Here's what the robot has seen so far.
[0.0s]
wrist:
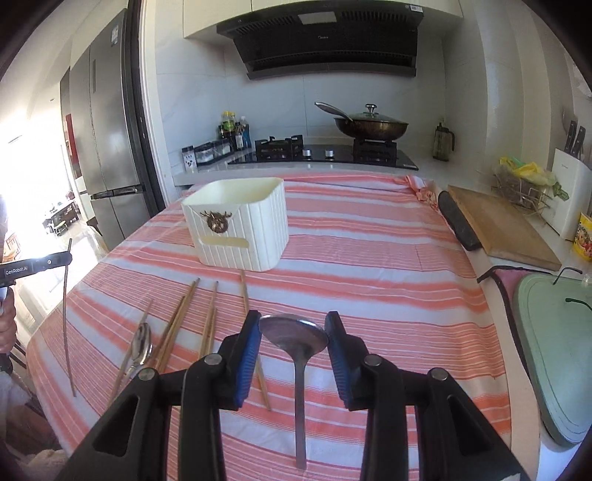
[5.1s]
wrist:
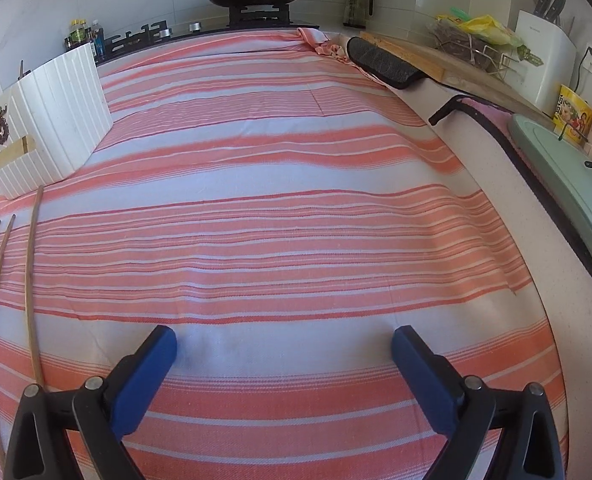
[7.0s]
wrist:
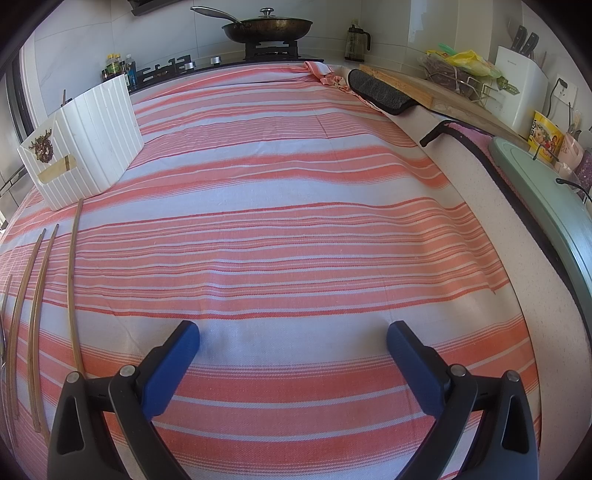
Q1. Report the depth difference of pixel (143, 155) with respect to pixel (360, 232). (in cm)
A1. 8.7

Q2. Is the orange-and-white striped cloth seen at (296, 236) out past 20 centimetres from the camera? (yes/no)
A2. no

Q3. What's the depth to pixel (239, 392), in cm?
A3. 9.1

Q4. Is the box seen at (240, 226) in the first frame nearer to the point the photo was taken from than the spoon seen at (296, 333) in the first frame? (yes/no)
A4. no

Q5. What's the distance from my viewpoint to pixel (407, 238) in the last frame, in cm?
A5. 14.3

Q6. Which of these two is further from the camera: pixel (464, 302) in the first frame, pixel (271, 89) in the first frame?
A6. pixel (271, 89) in the first frame

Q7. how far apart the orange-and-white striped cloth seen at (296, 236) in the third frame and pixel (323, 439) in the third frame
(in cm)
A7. 11.8

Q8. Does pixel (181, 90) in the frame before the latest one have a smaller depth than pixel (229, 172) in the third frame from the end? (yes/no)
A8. yes

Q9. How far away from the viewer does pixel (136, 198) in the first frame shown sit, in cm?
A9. 95.0

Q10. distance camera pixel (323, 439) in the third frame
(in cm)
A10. 7.8

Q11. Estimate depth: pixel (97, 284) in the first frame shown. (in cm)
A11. 38.0

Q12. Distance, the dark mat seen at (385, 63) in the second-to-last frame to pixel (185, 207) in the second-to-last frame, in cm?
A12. 31.5

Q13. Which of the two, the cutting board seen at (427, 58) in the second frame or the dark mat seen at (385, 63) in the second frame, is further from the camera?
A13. dark mat

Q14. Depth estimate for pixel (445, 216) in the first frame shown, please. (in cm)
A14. 46.4

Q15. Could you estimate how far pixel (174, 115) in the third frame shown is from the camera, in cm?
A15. 32.5

